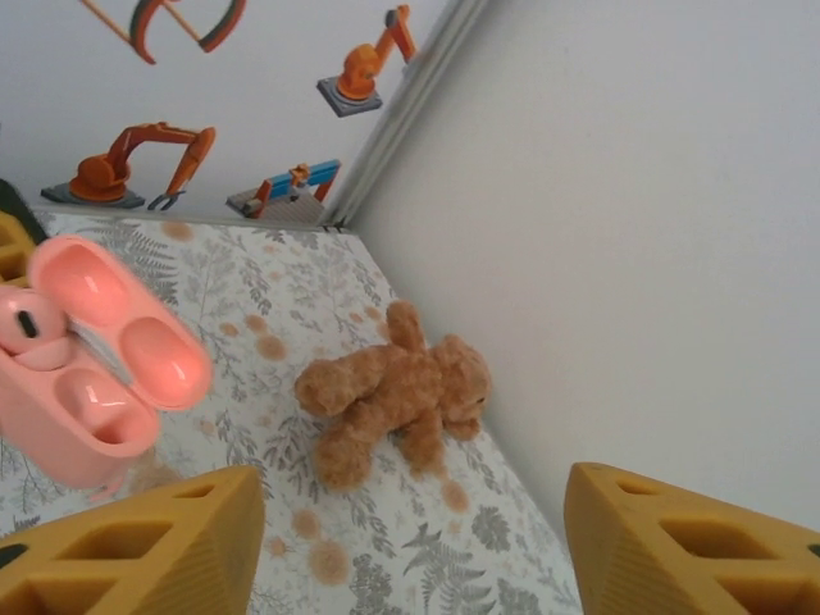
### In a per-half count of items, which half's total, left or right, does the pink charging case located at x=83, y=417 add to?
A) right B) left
B

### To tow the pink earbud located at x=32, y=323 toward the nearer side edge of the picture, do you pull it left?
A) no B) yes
B

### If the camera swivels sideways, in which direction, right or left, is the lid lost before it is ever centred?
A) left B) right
B

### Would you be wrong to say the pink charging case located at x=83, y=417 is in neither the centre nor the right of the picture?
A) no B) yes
A

